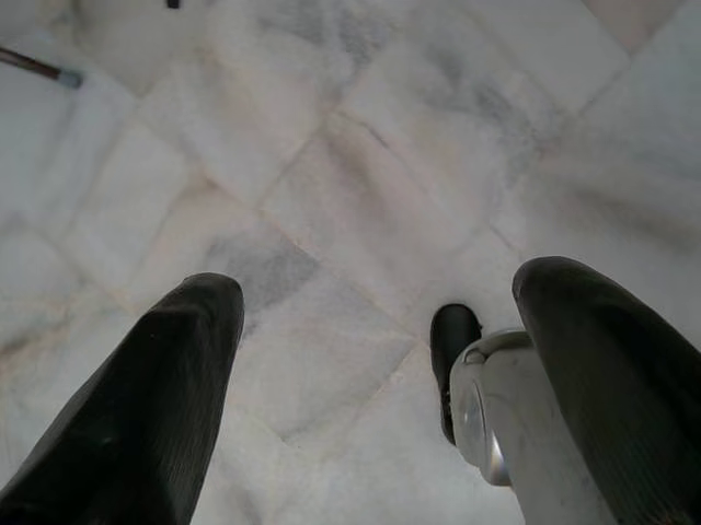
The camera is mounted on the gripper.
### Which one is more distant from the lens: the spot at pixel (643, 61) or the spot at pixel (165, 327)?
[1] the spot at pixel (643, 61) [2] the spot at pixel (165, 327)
[1]

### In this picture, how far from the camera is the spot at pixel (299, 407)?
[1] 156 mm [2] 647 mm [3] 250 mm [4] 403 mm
[2]

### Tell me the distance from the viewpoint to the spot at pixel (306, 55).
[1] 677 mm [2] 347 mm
[1]

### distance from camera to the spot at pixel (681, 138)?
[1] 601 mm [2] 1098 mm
[1]

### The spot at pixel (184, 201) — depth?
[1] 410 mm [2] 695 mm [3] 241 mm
[2]

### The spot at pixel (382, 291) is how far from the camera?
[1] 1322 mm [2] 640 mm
[2]

